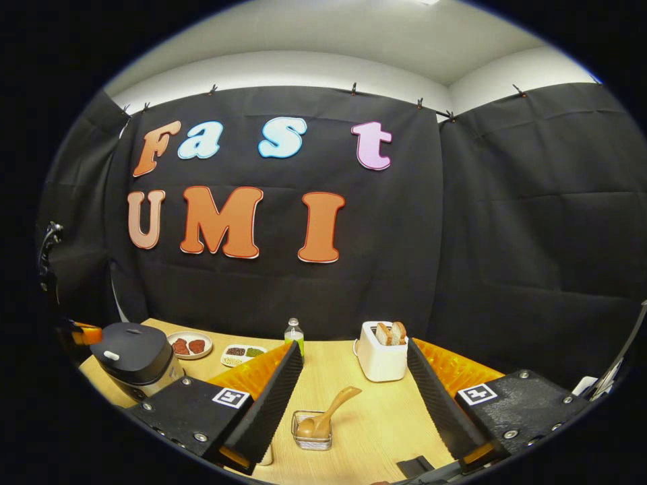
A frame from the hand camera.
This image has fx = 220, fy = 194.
From where the camera is, is the spot at pixel (480, 375) the more distant one compared to the spot at pixel (285, 293)? (Y/N)
=> N.
Tell me how much more distant the spot at pixel (369, 286) is than the spot at pixel (334, 378). In meters, please.
=> 0.345 meters.
Depth to the spot at pixel (406, 259), please. In meters, please.
=> 0.894 meters.
